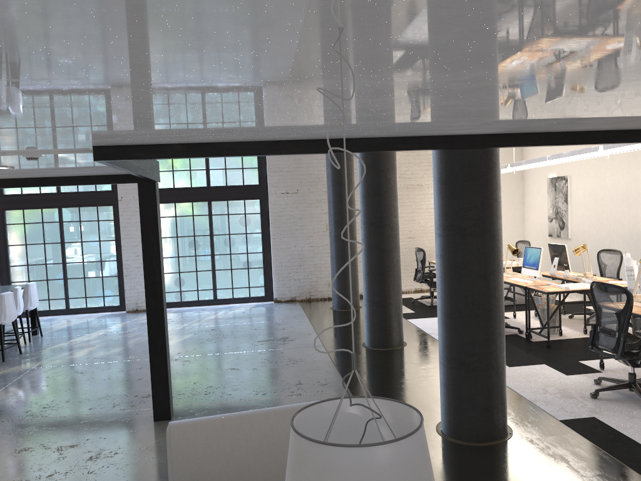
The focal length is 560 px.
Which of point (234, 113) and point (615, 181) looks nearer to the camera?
point (234, 113)

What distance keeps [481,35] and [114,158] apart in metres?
2.34

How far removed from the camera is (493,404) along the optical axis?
4327mm

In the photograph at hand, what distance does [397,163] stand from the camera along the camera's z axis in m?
11.9

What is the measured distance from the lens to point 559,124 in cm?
314

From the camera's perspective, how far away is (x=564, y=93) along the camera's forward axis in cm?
224

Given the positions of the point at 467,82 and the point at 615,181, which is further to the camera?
the point at 615,181

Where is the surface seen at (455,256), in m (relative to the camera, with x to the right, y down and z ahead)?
(1.04, 0.06, 4.29)

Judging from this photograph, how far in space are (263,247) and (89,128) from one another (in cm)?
932

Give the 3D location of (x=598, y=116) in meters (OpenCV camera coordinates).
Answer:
(1.47, -0.70, 2.93)

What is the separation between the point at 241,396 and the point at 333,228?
5.18 meters

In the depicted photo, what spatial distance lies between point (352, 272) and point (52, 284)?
6.21 meters

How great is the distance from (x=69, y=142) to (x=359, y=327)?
6482mm

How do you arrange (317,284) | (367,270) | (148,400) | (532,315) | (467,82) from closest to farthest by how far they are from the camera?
(467,82) < (148,400) < (367,270) < (532,315) < (317,284)

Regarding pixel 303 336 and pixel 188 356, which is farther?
pixel 303 336

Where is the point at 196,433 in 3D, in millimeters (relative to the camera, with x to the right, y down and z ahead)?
(-641, 954, 2879)

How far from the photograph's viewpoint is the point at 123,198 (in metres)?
11.2

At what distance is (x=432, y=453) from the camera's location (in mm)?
4189

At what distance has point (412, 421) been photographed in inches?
57.2

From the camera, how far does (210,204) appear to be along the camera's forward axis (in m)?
11.7

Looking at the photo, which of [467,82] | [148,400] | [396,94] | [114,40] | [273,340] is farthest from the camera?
[273,340]

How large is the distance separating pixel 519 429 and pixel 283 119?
11.2ft

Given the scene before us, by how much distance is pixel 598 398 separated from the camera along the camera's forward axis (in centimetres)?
518
